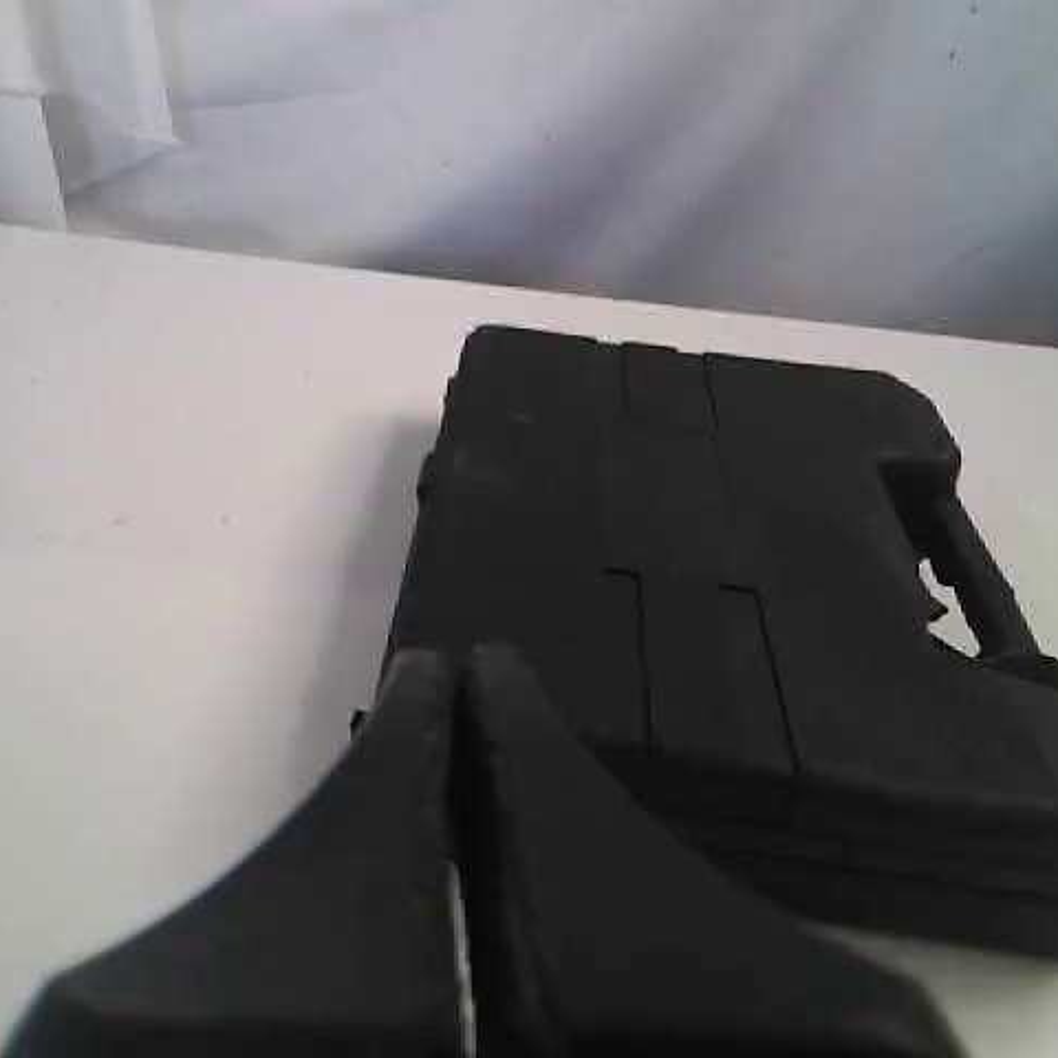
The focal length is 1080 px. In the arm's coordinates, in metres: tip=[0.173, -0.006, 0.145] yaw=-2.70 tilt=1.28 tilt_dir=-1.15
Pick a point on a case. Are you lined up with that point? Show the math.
Case: pixel (763, 616)
Going straight down, the gripper lands: below the image
Error right in the image: about 0.103 m
Error up in the image: about 0.157 m
Image right, in the arm's axes = (cos(yaw), sin(yaw)) = (cos(-2.70), sin(-2.70)) = (-0.904, -0.427)
Image up, in the arm's axes = (-sin(yaw), cos(yaw)) = (0.427, -0.904)
Move = error right * image right + error up * image up = 0.103 * (-0.904, -0.427) + 0.157 * (0.427, -0.904) = (-0.026, -0.186) m
Goal = tip + move = (0.173, -0.006) + (-0.026, -0.186) = (0.147, -0.192) m
Distance to move = sqrt((-0.026)^2 + (-0.186)^2) = 0.188 m
Lined up (within 0.02 m)? 0.188 >= 0.02, so no
